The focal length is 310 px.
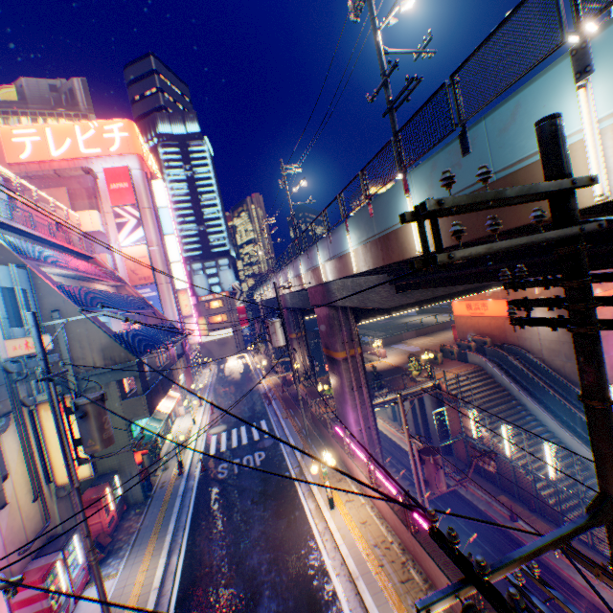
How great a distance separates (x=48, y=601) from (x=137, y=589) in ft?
8.34

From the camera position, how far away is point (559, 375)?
23.1m

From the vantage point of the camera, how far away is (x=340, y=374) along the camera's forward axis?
60.4 feet

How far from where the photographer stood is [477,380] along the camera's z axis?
23688 mm

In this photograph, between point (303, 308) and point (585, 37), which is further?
point (303, 308)

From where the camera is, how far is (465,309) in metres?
30.8

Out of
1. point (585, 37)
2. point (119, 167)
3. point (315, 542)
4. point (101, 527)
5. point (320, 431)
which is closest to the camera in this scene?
point (585, 37)

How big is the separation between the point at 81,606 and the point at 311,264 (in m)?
19.0

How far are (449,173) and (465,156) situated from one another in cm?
618

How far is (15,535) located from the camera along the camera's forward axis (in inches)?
389

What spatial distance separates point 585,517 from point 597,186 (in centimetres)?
488

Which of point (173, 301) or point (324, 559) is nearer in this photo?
point (324, 559)

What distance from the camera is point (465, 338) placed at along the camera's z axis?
31.9 m

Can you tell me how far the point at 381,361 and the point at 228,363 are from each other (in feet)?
99.6

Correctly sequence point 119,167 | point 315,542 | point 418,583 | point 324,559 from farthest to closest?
point 119,167 → point 315,542 → point 324,559 → point 418,583

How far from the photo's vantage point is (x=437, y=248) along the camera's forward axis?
2.48 m

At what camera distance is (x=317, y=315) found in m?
20.2

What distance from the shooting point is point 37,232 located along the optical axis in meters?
21.2

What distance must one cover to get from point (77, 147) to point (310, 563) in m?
43.8

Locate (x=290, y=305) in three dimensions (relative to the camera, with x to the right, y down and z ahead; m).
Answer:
(-1.60, -0.15, 30.98)

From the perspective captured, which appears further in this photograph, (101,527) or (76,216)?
(76,216)

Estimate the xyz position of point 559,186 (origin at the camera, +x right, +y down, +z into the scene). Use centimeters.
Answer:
(222, -105, 269)

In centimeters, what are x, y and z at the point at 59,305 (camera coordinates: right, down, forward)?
(-1230, -7, 1528)
